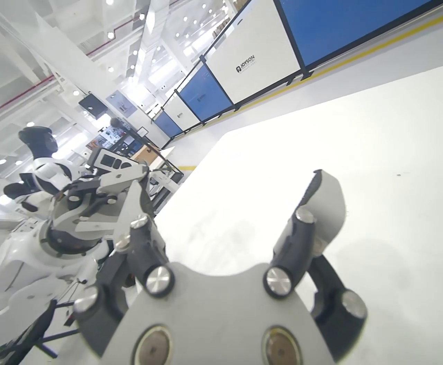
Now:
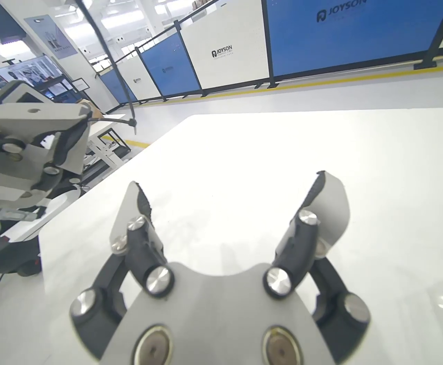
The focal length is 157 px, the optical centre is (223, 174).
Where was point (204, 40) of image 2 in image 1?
[227, 61]
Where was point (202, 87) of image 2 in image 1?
[234, 102]
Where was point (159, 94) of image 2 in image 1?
[198, 121]
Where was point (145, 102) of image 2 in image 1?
[189, 131]
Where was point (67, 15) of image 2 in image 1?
[127, 85]
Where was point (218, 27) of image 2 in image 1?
[238, 44]
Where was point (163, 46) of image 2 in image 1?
[195, 79]
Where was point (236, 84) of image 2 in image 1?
[267, 88]
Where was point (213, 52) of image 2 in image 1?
[237, 67]
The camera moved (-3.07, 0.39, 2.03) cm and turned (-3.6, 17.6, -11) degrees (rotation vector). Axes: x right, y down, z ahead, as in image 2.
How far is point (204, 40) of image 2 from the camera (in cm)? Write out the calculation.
Match in image 1: (227, 61)
Lens distortion: small
Corrected for the turn = (227, 61) rotated by (3.6, -17.6, 11) degrees = (201, 41)
Disparity in x = 201 - 204 = -3 px, too small to triangulate
Depth ~ 234.3 cm
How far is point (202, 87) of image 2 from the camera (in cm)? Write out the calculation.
Match in image 1: (234, 102)
Lens distortion: small
Corrected for the turn = (234, 102) rotated by (3.6, -17.6, 11) degrees = (200, 88)
Disparity in x = 200 - 202 = -2 px, too small to triangulate
Depth ~ 287.4 cm
